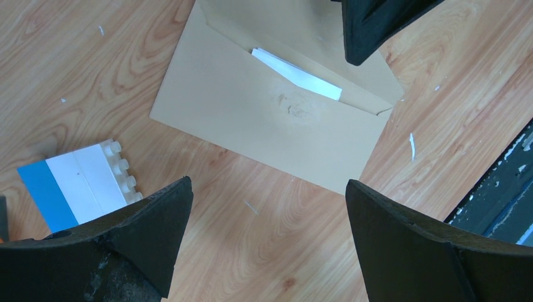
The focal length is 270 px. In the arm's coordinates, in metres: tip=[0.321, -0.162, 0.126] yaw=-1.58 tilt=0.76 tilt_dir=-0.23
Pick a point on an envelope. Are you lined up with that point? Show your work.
Envelope: at (226, 100)
Where the gripper would land, going straight down: (243, 153)
Gap right in the picture ≈ -0.016 m
Gap up in the picture ≈ 0.050 m
Picture right, in the arm's axes = (cos(yaw), sin(yaw)) = (cos(-1.58), sin(-1.58)) = (-0.009, -1.000)
Picture up, in the arm's axes = (-sin(yaw), cos(yaw)) = (1.000, -0.009)
Move = gap right × picture right + gap up × picture up = -0.016 × (-0.009, -1.000) + 0.050 × (1.000, -0.009) = (0.050, 0.016) m
Target = tip + move = (0.321, -0.162) + (0.050, 0.016) = (0.371, -0.146) m
Length of the move = √(0.050² + 0.016²) = 0.052 m
Lined up (within 0.02 m)? 0.052 ≥ 0.02, so no
